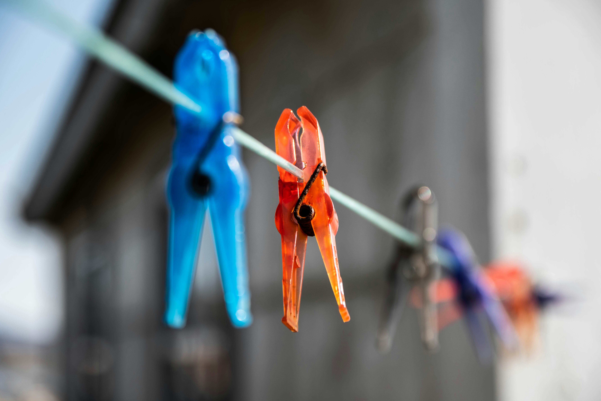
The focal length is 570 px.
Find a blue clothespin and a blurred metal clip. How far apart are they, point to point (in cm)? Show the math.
Blue clothespin: pixel (208, 178), depth ≈ 17.0 cm
Blurred metal clip: pixel (413, 270), depth ≈ 25.8 cm
Gap across the image ≈ 8.8 cm
Depth gap = 25.8 − 17.0 = 8.8 cm
Straight-line distance = √(gap across the image² + depth gap²) = √(8.8² + 8.8²) = 12.4 cm
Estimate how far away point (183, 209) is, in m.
0.17
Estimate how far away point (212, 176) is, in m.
0.17
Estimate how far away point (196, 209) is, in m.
0.17
